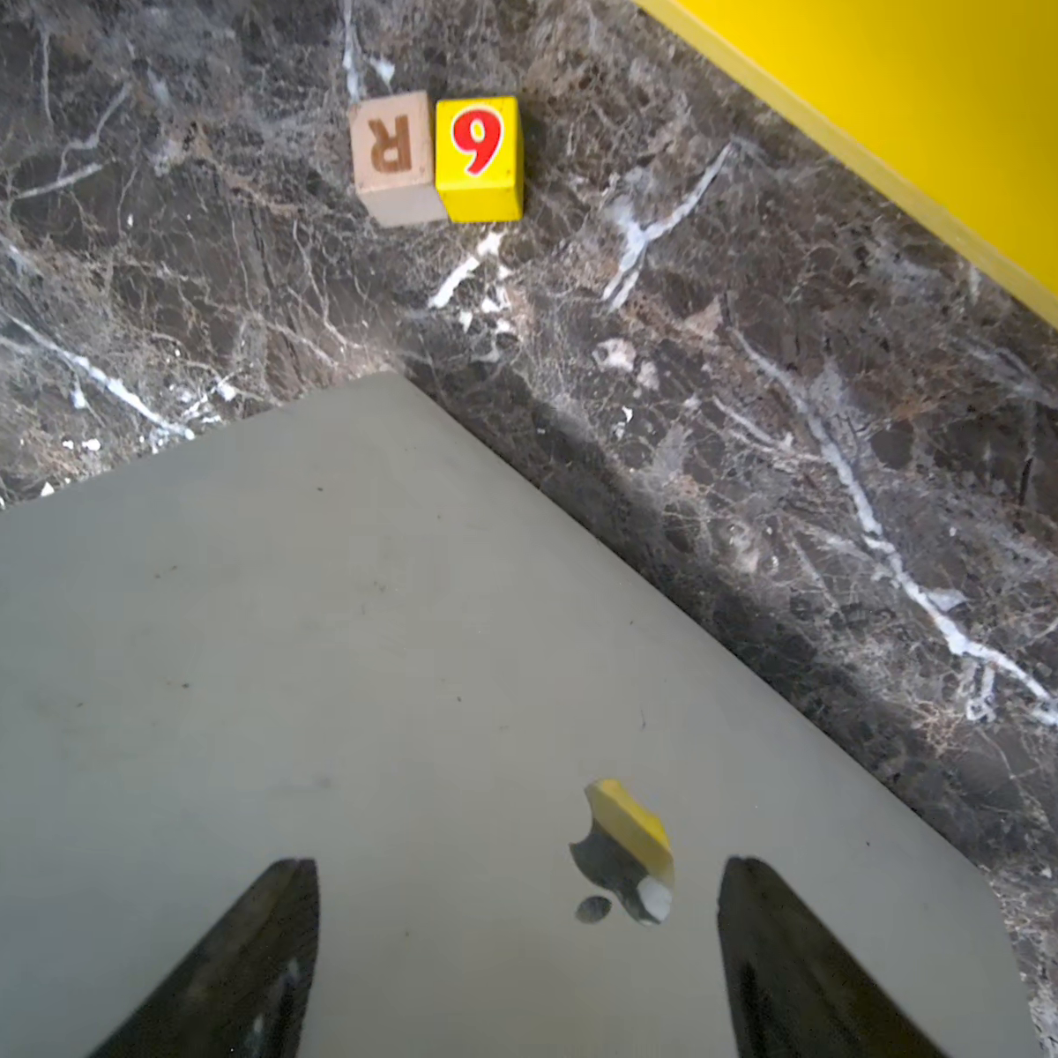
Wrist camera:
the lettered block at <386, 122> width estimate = 30 mm
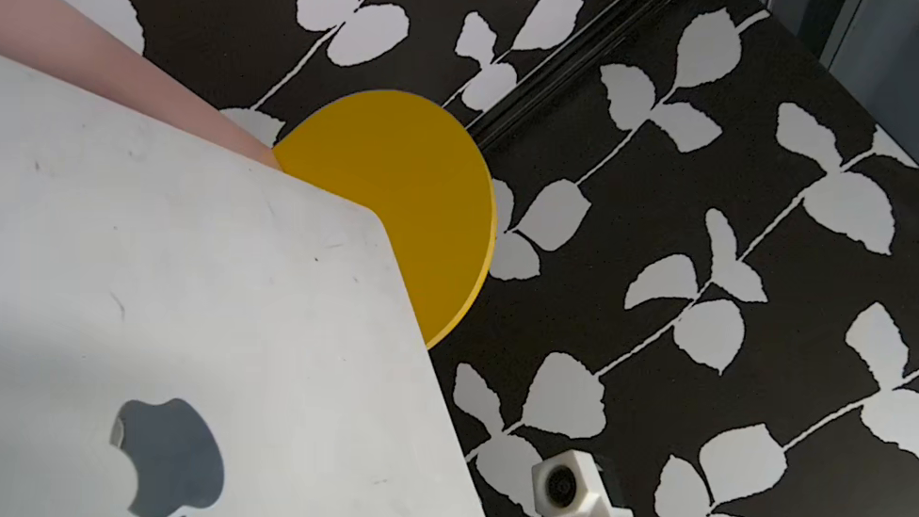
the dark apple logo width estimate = 25 mm
